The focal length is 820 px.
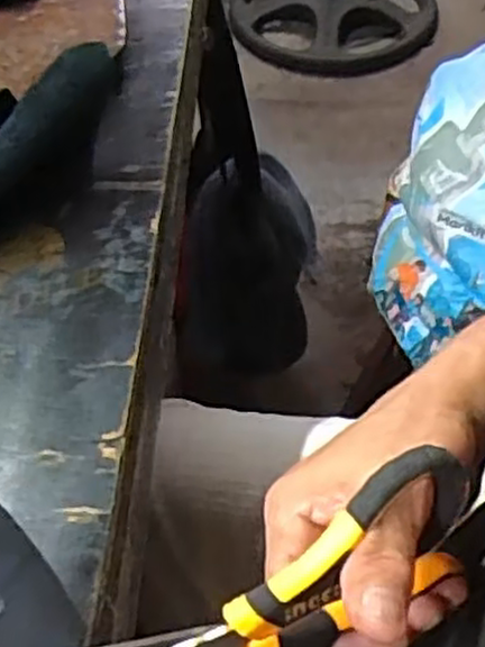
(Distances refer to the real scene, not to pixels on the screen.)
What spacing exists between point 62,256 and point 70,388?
3.38 inches

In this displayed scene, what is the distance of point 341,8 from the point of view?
5.779 ft

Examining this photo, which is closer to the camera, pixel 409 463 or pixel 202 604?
pixel 409 463

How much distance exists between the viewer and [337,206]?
1492mm

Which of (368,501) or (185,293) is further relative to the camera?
(185,293)

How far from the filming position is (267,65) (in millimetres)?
1728

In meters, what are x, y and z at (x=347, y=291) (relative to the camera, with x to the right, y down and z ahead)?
(0.172, -0.054, 1.351)

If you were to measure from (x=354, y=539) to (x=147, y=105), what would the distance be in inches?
13.39

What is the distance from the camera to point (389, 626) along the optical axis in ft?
0.809

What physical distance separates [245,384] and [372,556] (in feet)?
2.779

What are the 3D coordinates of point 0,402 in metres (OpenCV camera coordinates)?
(-0.111, 0.036, 0.376)

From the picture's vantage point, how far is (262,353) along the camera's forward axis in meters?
1.109

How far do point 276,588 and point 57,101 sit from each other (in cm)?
27.6

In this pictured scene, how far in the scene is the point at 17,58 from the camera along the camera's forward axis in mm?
520

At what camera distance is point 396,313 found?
0.651 meters

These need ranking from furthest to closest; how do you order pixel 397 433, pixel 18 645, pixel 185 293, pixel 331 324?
pixel 331 324 > pixel 185 293 > pixel 397 433 > pixel 18 645

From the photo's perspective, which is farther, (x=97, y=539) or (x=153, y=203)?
(x=153, y=203)

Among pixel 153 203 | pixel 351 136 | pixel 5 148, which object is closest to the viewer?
pixel 5 148

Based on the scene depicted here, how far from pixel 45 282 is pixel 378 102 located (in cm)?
134.5

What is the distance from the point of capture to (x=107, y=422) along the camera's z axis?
0.367 m

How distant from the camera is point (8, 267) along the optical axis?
16.99 inches

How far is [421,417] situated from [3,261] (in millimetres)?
240

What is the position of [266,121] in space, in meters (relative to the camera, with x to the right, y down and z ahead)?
(0.049, -0.413, 1.648)
